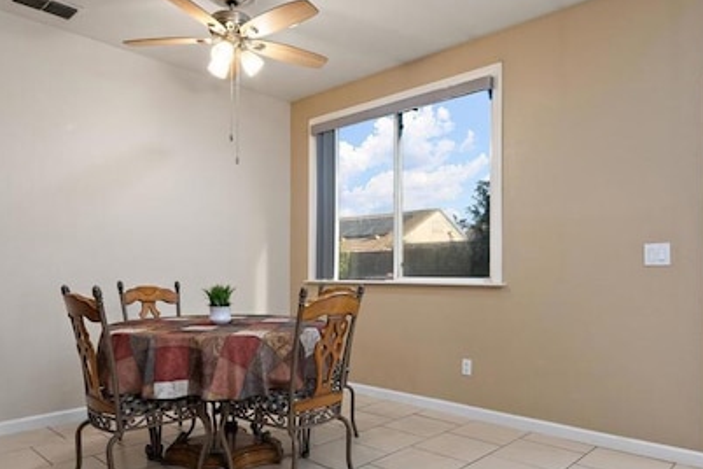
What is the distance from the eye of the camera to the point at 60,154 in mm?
3454

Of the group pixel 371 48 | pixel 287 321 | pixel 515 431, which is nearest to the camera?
pixel 287 321

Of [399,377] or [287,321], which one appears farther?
[399,377]

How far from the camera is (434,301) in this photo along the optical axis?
3861 mm

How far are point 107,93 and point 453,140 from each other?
103 inches

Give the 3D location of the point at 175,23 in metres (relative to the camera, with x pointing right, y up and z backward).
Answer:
(-1.20, 1.41, -3.50)

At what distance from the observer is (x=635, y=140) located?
303cm

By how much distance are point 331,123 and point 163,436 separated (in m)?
3.01

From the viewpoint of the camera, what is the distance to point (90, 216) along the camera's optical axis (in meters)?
3.57

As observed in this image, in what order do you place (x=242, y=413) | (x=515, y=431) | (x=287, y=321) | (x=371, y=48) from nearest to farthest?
1. (x=242, y=413)
2. (x=287, y=321)
3. (x=515, y=431)
4. (x=371, y=48)

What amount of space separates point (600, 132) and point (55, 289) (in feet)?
12.1

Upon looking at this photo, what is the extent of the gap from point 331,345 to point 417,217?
6.63 feet

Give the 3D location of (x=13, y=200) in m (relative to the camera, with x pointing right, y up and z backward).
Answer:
(-2.21, 0.21, -3.21)

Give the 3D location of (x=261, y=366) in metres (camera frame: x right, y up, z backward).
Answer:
(-0.41, -0.60, -2.21)

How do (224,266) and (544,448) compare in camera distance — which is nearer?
(544,448)

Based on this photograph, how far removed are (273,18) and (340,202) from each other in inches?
90.2

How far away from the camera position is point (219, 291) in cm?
272

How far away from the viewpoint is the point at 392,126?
4370 mm

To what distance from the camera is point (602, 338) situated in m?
3.05

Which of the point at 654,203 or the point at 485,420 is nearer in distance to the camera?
the point at 654,203

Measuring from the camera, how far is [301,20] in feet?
8.59

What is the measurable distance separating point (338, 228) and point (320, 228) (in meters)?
0.19

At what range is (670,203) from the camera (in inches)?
113
